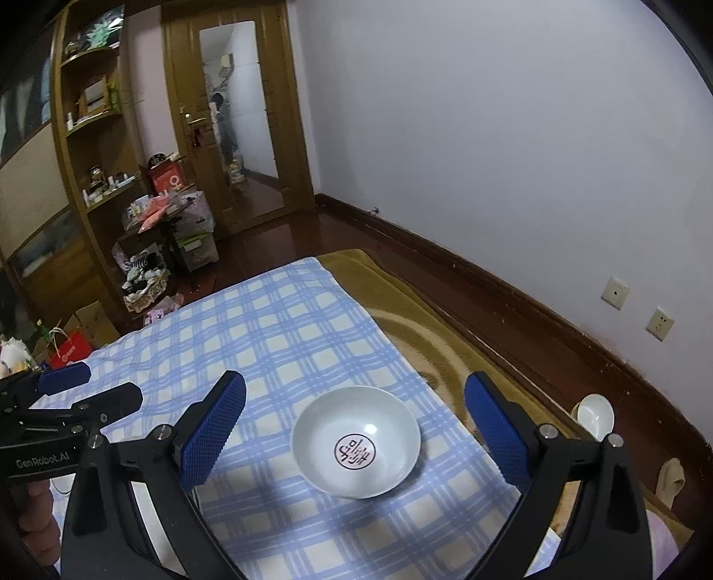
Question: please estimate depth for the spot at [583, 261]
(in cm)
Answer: Along the camera's viewing axis, the spot at [583, 261] is 65.8 centimeters out.

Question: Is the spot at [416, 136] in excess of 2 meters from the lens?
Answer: No

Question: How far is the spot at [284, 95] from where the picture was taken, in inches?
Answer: The distance from the camera to the spot at [284, 95] is 61.7 inches.

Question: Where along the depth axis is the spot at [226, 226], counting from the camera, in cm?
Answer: Relative to the camera, the spot at [226, 226] sits at a depth of 184.4 centimeters.

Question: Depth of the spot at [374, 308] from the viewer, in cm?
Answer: The spot at [374, 308] sits 43.2 centimeters from the camera.

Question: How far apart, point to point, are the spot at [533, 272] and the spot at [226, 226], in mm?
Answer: A straight line from the spot at [533, 272] to the spot at [226, 226] would be 1942 millimeters long.

